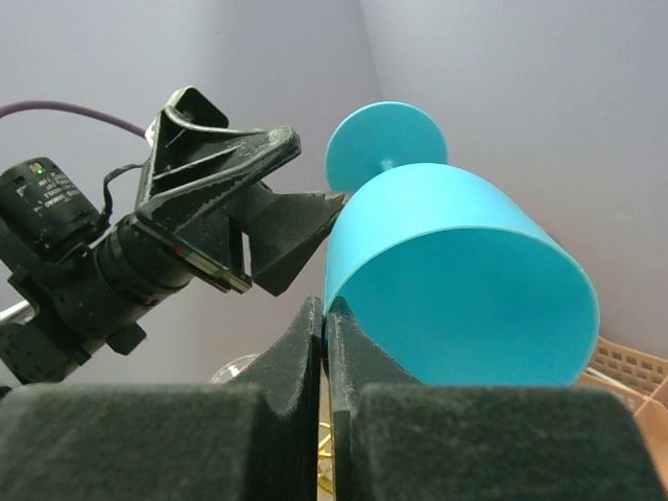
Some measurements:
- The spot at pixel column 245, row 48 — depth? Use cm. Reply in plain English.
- The spot at pixel column 245, row 48 is at a depth of 80.4 centimetres.
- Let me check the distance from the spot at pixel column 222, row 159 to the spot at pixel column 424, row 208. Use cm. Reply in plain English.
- The 3D distance between the spot at pixel column 222, row 159 and the spot at pixel column 424, row 208 comes to 13.2 centimetres.
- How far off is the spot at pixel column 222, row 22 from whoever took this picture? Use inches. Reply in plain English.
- Looking through the camera, the spot at pixel column 222, row 22 is about 30.7 inches away.
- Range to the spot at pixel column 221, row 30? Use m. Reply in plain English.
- In camera coordinates, the spot at pixel column 221, row 30 has a depth of 0.781 metres.
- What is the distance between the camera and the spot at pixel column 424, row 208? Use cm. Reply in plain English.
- From where the picture was taken, the spot at pixel column 424, row 208 is about 13.0 centimetres away.
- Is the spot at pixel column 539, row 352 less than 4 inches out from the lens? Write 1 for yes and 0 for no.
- 0
